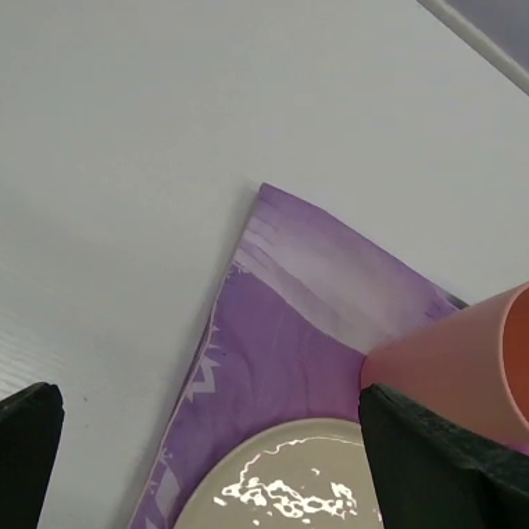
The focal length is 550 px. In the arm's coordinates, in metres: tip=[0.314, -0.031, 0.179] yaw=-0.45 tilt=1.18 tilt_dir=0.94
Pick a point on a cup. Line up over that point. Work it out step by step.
Cup: at (497, 393)
Spot straight below the gripper: (97, 433)
Error right in the picture ≈ 0.169 m
Error up in the picture ≈ 0.016 m
Picture right, in the arm's axes = (cos(yaw), sin(yaw)) = (cos(-0.45), sin(-0.45)) = (0.900, -0.435)
Picture up, in the arm's axes = (-sin(yaw), cos(yaw)) = (0.435, 0.900)
Move = error right * picture right + error up * picture up = 0.169 * (0.900, -0.435) + 0.016 * (0.435, 0.900) = (0.159, -0.059) m
New position = tip + move = (0.314, -0.031) + (0.159, -0.059) = (0.473, -0.090) m
Length of the move = sqrt(0.159^2 + (-0.059)^2) = 0.170 m
Lined up before the move (within 0.02 m)? 0.170 >= 0.02, so no
